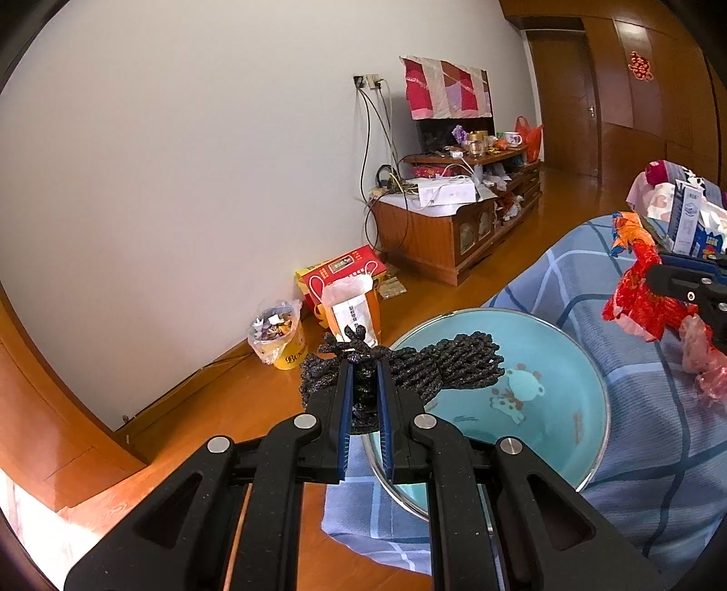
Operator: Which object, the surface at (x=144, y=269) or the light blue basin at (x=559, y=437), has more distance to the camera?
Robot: surface at (x=144, y=269)
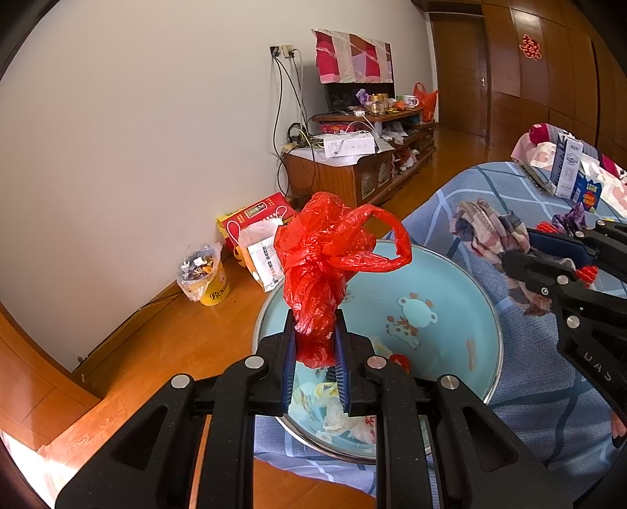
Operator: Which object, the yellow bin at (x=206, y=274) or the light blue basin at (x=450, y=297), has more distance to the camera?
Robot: yellow bin
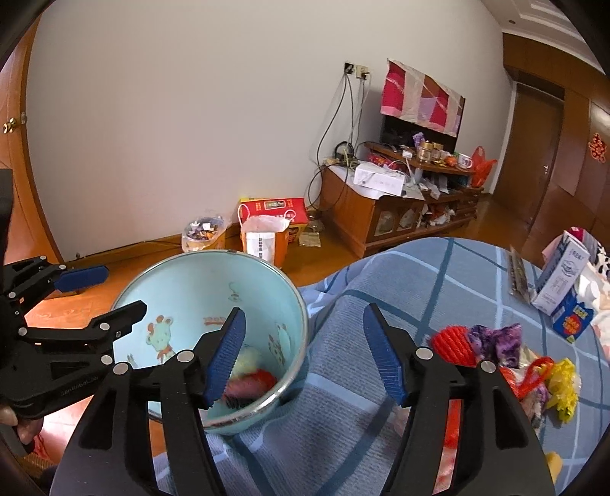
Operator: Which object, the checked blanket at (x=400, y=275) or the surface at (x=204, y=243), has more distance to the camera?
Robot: surface at (x=204, y=243)
